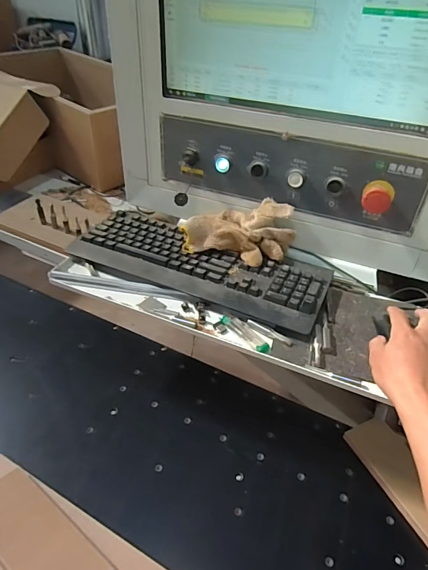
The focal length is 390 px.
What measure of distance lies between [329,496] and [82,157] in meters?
0.94

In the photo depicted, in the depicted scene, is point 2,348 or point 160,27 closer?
point 160,27

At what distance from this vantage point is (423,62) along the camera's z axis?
50.0 cm

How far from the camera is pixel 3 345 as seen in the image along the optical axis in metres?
0.82

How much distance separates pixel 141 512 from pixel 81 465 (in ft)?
0.41

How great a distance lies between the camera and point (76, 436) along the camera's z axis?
677mm

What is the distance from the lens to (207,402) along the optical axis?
742 mm

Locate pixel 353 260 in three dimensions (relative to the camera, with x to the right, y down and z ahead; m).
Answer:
(0.243, -0.043, 0.678)

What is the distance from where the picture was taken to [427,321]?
525 mm

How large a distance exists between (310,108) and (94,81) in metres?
1.07

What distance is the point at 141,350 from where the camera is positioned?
0.82 metres

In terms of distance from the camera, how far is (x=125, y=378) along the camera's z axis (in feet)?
2.52

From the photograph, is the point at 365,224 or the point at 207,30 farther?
the point at 365,224

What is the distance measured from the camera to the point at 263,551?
0.56 m

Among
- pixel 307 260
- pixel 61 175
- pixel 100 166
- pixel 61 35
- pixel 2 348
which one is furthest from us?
pixel 61 35

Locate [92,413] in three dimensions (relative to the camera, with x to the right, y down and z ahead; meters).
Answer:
(-0.222, 0.235, 0.712)

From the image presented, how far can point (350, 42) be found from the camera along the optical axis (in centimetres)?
51.6

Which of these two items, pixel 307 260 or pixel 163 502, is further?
pixel 307 260

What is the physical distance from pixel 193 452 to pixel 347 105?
60.1cm

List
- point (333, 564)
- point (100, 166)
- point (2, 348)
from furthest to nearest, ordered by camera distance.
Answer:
point (100, 166) > point (2, 348) > point (333, 564)

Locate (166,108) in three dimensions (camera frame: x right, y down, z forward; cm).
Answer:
(-8.2, -30.0, 66.2)

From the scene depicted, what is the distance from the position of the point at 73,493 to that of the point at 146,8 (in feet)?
2.43

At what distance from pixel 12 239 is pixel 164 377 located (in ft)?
1.51
